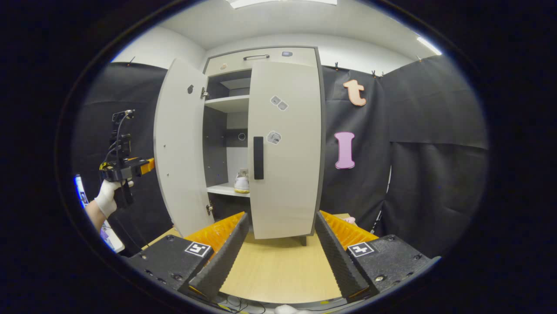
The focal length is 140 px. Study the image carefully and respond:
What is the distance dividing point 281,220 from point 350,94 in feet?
3.759

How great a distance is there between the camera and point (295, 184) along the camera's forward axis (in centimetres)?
49.2

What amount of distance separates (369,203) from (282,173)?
1017mm

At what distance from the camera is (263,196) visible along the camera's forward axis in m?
0.493

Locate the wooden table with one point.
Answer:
[279,274]

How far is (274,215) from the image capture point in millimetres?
509

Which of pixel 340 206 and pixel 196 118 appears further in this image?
pixel 340 206

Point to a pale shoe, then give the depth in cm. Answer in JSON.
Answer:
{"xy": [241, 182], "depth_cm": 58.1}

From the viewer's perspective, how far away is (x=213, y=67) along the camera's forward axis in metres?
0.461

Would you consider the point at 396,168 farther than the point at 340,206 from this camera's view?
No

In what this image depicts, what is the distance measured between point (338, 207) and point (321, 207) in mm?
152

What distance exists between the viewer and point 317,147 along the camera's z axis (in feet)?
1.570

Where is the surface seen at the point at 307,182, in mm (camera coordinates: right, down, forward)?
(100, 94, 495)

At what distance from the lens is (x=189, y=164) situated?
45.4 cm

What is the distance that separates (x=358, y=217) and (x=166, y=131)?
1473 mm

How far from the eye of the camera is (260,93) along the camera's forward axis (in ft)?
1.430

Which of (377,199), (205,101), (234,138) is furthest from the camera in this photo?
(377,199)

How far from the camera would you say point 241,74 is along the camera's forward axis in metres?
0.517

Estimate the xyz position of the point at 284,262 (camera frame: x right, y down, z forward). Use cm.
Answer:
(2.1, 50.7, 45.4)
